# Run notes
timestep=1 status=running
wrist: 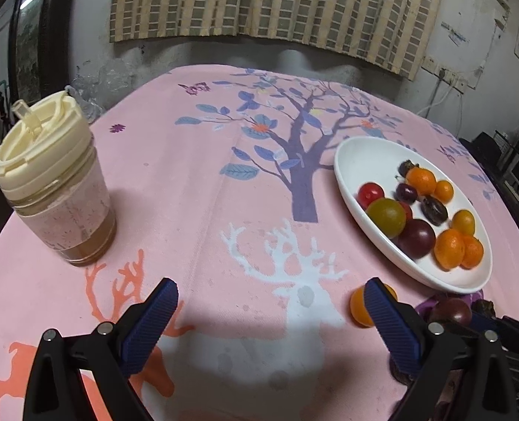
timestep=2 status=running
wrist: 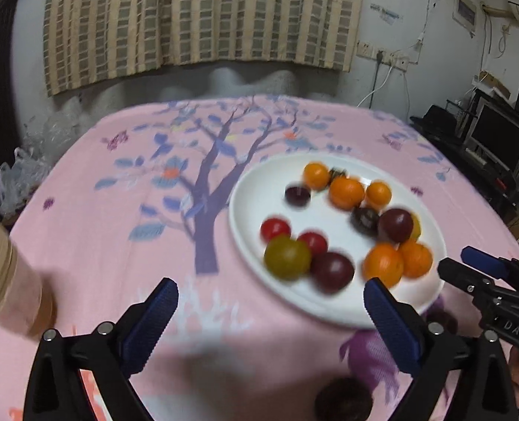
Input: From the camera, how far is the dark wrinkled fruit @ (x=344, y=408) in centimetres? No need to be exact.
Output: 10 centimetres
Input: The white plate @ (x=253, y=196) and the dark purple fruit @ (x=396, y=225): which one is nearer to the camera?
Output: the dark purple fruit
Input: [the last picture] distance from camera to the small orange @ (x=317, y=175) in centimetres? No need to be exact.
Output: 28 centimetres
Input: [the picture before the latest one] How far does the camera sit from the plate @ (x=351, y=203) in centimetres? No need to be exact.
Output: 19 centimetres
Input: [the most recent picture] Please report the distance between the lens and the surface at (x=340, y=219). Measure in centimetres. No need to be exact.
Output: 26 centimetres
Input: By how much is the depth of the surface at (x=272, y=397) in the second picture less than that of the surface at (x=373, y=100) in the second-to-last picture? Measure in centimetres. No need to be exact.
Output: 42 centimetres
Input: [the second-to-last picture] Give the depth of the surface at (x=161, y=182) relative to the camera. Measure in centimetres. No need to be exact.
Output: 22 centimetres
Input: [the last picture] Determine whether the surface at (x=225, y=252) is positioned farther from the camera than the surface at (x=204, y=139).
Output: no
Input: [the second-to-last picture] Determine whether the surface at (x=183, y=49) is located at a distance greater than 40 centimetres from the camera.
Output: yes
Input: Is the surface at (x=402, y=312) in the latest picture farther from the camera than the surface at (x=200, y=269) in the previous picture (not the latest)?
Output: no
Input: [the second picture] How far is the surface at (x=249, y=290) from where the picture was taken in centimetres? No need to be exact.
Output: 19 centimetres
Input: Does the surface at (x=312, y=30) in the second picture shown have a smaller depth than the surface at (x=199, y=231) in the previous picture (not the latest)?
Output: no
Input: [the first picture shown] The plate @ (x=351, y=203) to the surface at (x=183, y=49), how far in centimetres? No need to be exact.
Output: 107 centimetres
